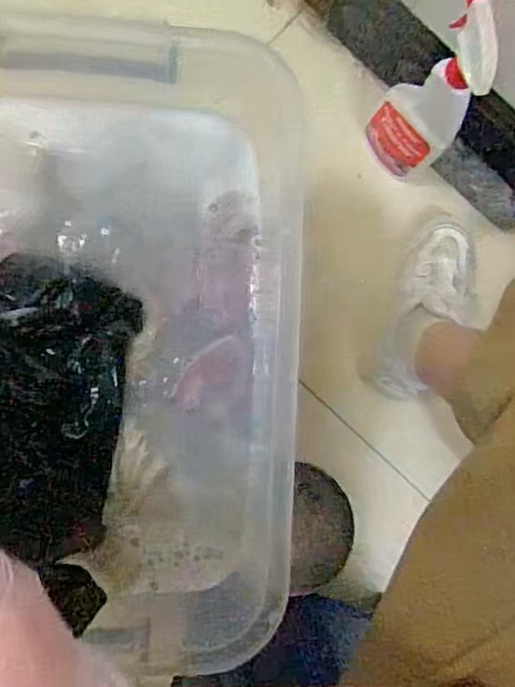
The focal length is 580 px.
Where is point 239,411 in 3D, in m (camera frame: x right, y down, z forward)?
(-0.017, 0.061, 0.526)

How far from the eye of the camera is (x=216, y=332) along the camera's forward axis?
1.716 ft

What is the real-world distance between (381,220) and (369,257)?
52mm

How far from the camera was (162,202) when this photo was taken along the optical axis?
0.525 meters

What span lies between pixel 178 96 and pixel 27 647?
0.455 metres

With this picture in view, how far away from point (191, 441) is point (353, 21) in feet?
1.867

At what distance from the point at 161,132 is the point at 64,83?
92mm

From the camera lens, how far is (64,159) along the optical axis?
0.517 metres

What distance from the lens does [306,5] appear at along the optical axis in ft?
2.470

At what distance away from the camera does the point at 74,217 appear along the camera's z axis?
0.517 meters

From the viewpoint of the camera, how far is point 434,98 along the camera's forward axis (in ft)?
2.001

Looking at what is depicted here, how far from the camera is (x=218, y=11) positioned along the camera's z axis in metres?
0.778

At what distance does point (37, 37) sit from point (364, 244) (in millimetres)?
460

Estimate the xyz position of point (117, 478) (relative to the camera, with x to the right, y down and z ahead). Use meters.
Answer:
(-0.123, 0.119, 0.511)

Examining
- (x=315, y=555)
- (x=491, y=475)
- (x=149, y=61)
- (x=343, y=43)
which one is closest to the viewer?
(x=491, y=475)

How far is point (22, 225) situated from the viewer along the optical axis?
513 mm

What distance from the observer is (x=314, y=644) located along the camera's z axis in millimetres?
609

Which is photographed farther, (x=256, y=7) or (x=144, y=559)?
(x=256, y=7)

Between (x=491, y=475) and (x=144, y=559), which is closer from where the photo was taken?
(x=491, y=475)

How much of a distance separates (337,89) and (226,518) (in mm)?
565

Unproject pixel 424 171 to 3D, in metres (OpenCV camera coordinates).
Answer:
(0.213, -0.220, 0.741)

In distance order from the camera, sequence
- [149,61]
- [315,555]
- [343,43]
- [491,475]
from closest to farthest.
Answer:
[491,475] → [149,61] → [315,555] → [343,43]
